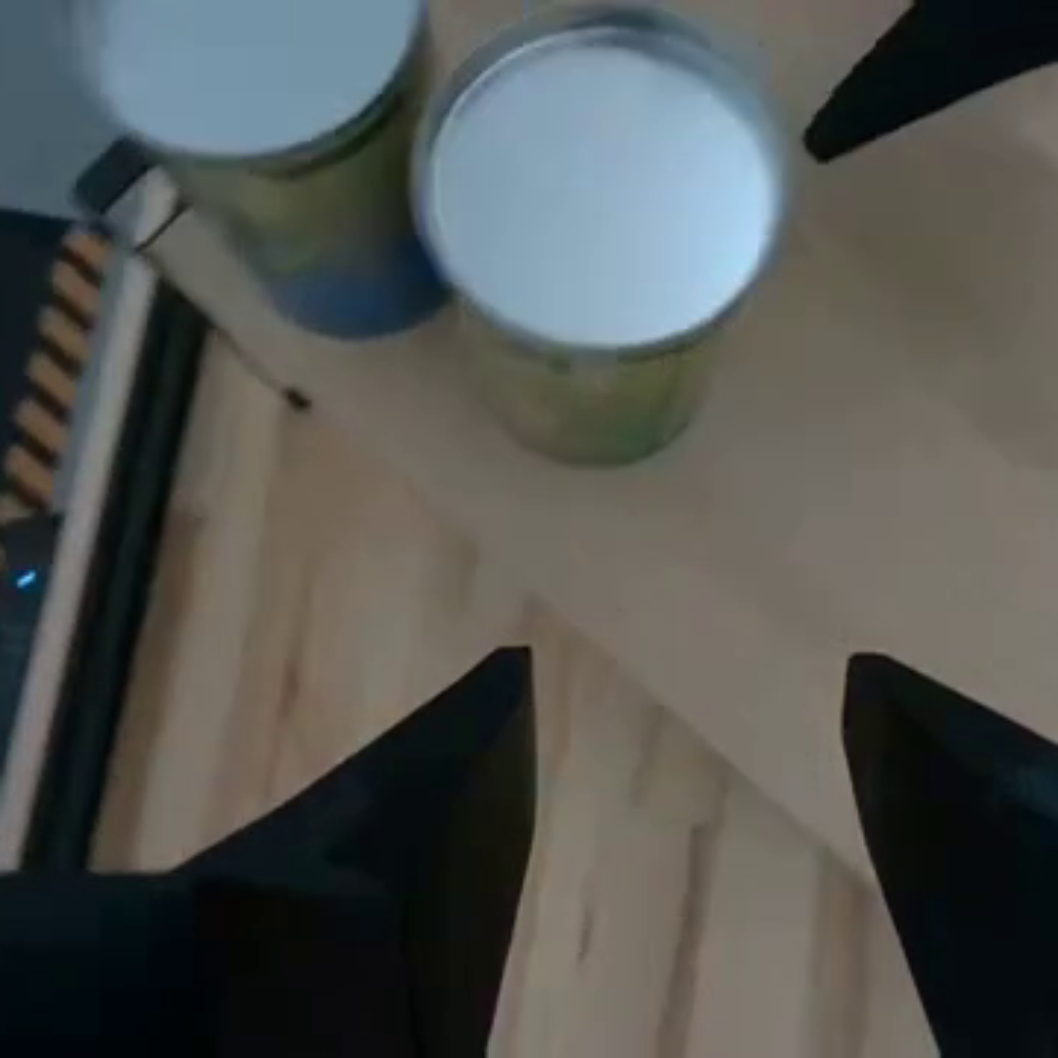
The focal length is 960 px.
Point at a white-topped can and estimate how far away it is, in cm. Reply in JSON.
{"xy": [601, 157], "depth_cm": 17.4}
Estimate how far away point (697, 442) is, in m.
0.27
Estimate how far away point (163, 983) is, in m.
0.04
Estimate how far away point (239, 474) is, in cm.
40.3
